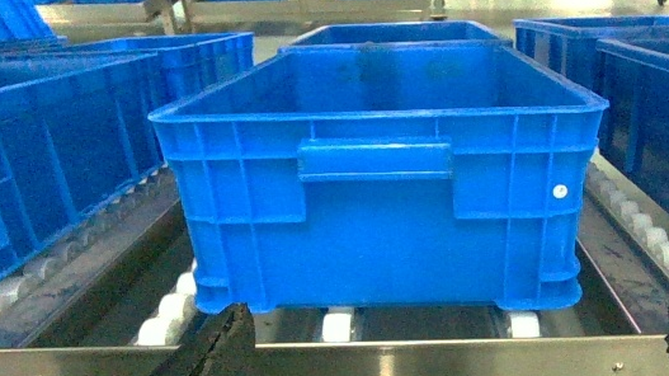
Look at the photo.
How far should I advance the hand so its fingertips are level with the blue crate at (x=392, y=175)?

Around 223 mm to go.

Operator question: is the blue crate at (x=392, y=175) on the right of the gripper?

No.

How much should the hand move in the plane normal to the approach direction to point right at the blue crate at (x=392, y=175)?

Go 23 mm to the left and 83 mm down.

